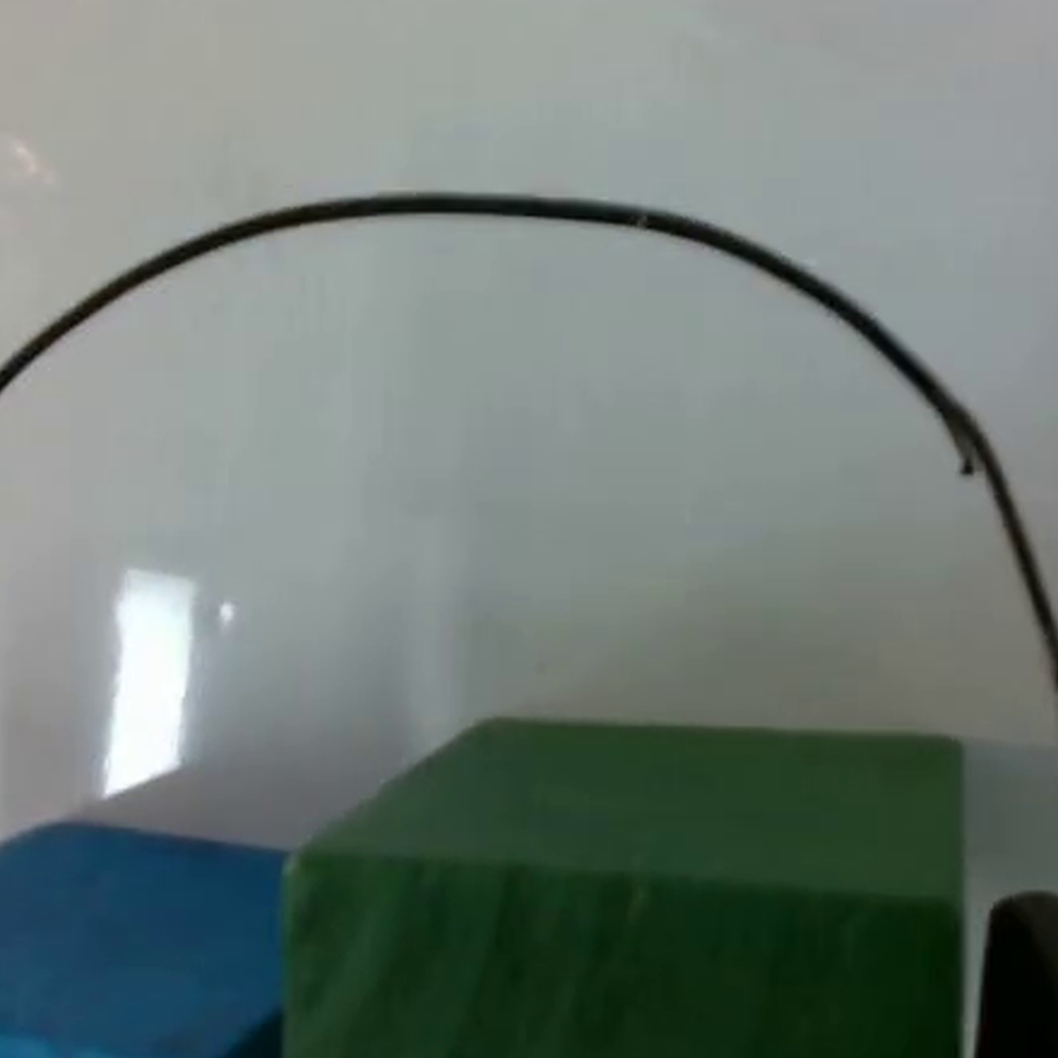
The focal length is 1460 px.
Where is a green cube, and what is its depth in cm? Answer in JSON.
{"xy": [604, 934], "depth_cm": 10.5}
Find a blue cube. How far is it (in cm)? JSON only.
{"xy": [75, 984], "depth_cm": 12.9}
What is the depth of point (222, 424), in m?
0.167
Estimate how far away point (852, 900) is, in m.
0.100
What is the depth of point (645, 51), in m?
0.148
